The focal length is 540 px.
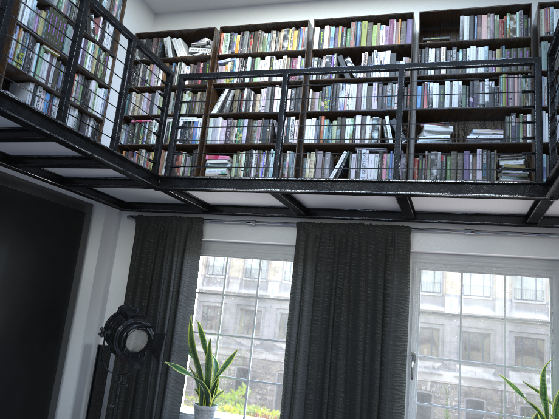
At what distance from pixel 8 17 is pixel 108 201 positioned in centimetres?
241

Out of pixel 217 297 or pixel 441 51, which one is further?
pixel 217 297

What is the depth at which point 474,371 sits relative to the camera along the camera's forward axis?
13.4ft

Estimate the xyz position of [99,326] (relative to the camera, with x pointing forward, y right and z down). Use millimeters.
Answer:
(4901, -1615, 1047)

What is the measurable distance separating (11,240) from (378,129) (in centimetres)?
293

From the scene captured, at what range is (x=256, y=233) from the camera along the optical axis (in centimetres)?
469

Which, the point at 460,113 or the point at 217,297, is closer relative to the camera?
the point at 460,113

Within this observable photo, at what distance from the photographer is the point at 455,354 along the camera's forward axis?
13.6 ft

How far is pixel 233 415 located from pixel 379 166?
93.9 inches

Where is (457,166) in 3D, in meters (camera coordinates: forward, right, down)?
(4.04, 1.35, -0.33)

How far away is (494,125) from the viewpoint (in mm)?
4268

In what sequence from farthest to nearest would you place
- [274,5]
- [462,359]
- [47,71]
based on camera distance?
1. [274,5]
2. [462,359]
3. [47,71]

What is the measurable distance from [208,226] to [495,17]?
297 cm

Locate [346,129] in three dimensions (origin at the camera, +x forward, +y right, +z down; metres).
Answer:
(4.37, 0.55, -0.65)

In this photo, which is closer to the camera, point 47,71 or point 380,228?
point 47,71

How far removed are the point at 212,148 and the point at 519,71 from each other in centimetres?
259

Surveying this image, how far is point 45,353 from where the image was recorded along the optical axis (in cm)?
445

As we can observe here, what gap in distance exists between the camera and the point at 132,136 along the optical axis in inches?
196

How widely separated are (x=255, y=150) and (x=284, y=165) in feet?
1.03

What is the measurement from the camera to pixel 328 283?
4.33 m

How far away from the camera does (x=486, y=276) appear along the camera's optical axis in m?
4.19

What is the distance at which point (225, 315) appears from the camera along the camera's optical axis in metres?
4.77

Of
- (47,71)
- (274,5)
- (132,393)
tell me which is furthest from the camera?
(274,5)
